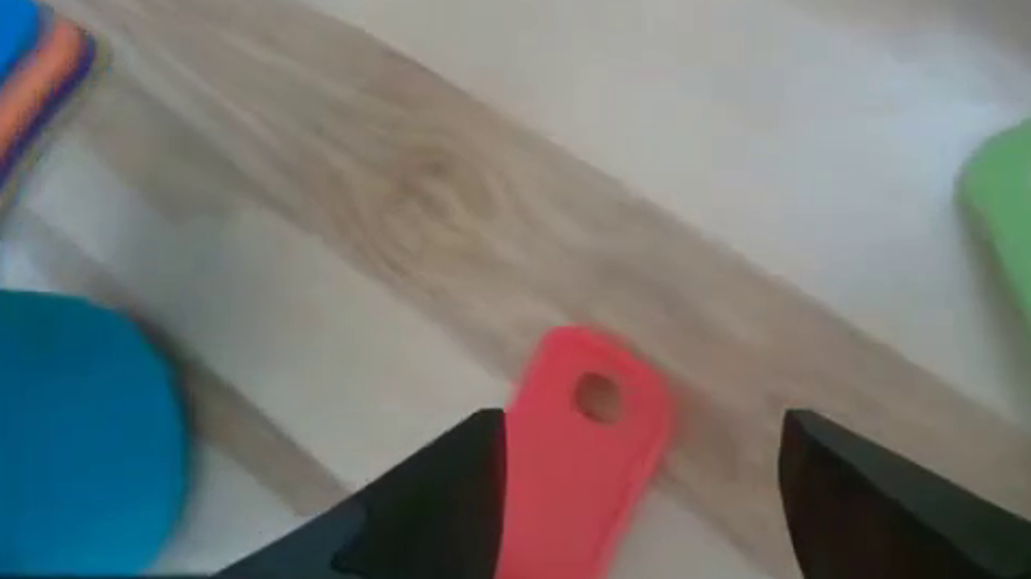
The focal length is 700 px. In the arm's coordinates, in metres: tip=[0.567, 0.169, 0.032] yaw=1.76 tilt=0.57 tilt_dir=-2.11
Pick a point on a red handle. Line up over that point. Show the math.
Red handle: pixel (578, 459)
Going straight down, the gripper lands at: (698, 422)
Error right in the image ≈ -0.024 m
Error up in the image ≈ -0.009 m
Image right, in the arm's axes = (cos(yaw), sin(yaw)) = (cos(1.76), sin(1.76)) = (-0.188, 0.982)
Image up, in the arm's axes = (-sin(yaw), cos(yaw)) = (-0.982, -0.188)
Move = error right · image right + error up · image up = -0.024 · (-0.188, 0.982) + (-0.009) · (-0.982, -0.188) = (0.013, -0.022) m
New position = tip + move = (0.567, 0.169) + (0.013, -0.022) = (0.580, 0.147) m
Distance to move = √(0.013² + (-0.022)²) = 0.026 m
Lined up already (within 0.02 m)? 0.026 ≥ 0.02, so no
